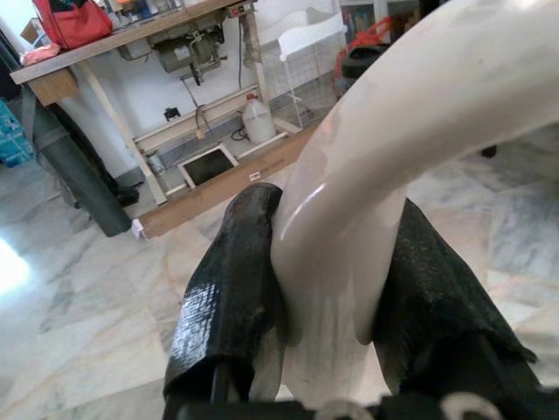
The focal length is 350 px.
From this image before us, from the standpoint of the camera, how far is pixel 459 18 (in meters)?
0.069

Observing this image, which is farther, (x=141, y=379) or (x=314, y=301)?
(x=141, y=379)

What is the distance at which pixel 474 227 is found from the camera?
107.1cm

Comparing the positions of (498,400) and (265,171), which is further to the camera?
(265,171)

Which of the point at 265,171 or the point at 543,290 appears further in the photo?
the point at 265,171

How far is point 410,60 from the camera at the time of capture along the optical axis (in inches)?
2.97

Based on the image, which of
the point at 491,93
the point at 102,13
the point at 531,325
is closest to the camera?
the point at 491,93

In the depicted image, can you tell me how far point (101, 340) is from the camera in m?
1.100

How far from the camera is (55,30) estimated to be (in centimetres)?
120.6

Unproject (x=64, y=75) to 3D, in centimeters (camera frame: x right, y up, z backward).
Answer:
(-74.0, 44.5, -119.8)

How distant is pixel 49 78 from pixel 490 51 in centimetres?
144.3

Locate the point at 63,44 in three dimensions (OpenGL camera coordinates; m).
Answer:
(-0.760, 0.565, -1.226)

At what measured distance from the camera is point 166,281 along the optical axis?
1.234 meters

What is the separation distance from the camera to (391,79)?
78mm

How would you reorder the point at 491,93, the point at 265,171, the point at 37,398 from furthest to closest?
the point at 265,171 → the point at 37,398 → the point at 491,93

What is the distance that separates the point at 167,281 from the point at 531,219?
117.9 cm

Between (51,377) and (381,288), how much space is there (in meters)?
1.299

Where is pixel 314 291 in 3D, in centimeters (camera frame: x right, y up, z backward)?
(0.6, -1.6, -6.5)

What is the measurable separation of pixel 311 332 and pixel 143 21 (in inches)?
61.65

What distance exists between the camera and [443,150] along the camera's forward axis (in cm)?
7.4

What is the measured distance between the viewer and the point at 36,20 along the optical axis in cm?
130.8

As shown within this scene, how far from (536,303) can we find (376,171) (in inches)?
40.01
